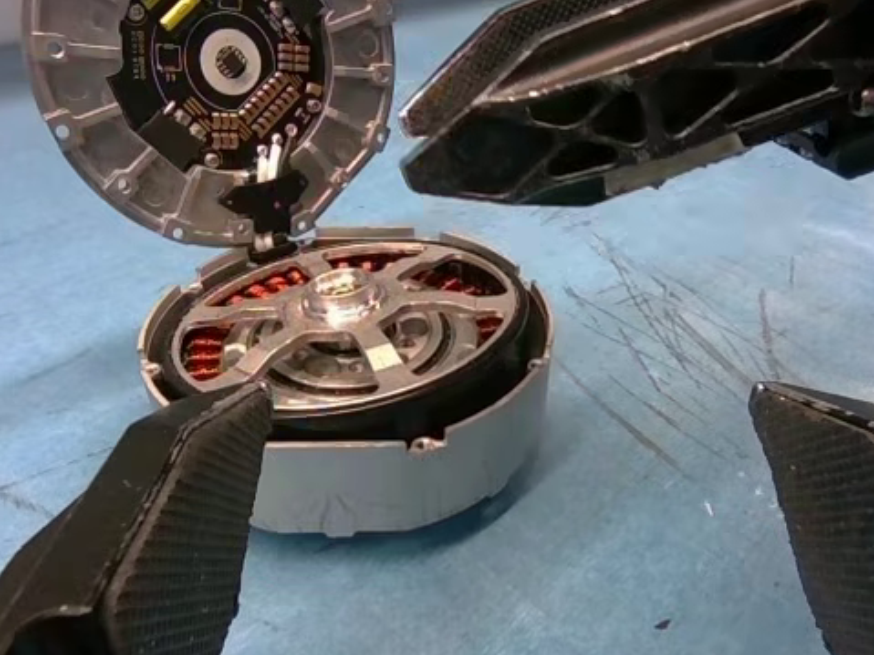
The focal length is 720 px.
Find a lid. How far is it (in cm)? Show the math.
Position in the image: (207, 42)
Opposite edges: (31, 75), (393, 75)
Apparent size = 393 - 31 = 362 px
Physical size ~ 9.0 cm
Depth = focal length * physical size / apparent size = 720 * 9.0 / 362 = 17.9 cm
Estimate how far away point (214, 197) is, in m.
0.185
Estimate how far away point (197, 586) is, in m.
0.077
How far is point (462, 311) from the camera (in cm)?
16.6
